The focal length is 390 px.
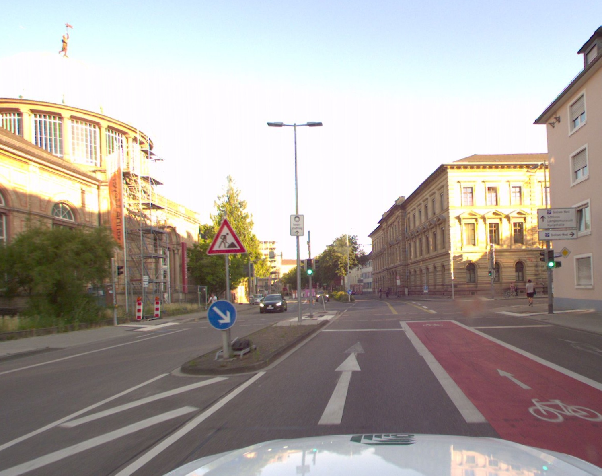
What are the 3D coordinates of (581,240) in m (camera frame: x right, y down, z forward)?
(14.04, 0.01, 17.31)

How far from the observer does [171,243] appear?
41.3 meters

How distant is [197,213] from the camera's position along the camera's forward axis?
1887 inches

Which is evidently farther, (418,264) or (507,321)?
(418,264)

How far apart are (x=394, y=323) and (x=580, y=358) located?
9148mm

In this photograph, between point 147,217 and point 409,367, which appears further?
point 147,217

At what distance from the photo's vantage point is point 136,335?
18214mm

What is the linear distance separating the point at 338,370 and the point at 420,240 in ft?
183

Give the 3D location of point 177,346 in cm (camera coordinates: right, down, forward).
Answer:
(-361, 329, 1252)

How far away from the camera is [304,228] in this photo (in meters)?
19.9

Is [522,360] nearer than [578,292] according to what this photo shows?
Yes

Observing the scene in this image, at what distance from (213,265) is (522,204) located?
3689 cm

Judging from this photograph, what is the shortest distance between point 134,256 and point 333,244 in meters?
31.2

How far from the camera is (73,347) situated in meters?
15.3

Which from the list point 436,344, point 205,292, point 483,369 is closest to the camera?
point 483,369

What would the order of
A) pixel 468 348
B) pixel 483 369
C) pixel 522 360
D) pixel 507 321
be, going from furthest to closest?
pixel 507 321
pixel 468 348
pixel 522 360
pixel 483 369

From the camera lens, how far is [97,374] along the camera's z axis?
8564 mm

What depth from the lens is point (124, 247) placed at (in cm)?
2562

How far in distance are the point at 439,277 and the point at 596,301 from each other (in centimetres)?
3411

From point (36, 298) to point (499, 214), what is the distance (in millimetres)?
44304

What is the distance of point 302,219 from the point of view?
17.3m

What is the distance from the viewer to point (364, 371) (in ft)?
22.5

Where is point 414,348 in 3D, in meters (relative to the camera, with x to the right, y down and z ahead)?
(2.86, 2.70, 9.14)
